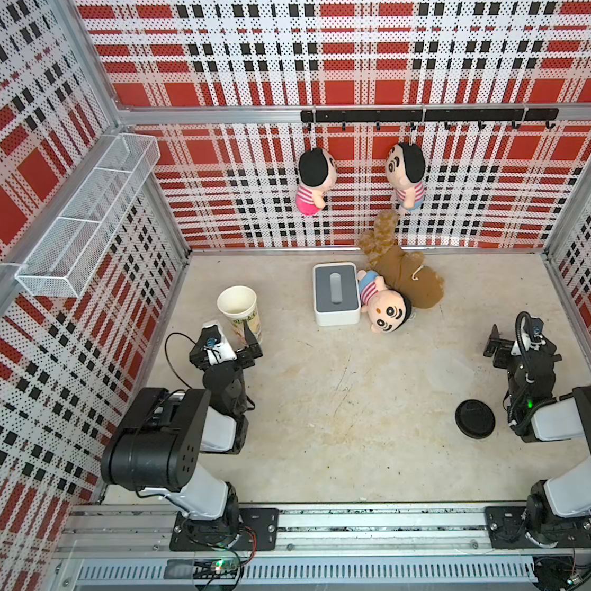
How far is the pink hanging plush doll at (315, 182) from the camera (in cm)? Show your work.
Edges: (315, 148), (315, 215)
True span ≈ 16.7 cm
Span in pixels = 215 - 148 = 67 px
Focal length ≈ 390 px
Distance from the camera = focal length · true span / span in pixels = 390 · 16.7 / 67 = 97.2 cm
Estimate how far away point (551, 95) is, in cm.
90.4
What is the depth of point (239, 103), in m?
0.912
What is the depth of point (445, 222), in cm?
123.2
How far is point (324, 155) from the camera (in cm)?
95.2
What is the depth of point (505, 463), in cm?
83.6
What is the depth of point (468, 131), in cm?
98.2
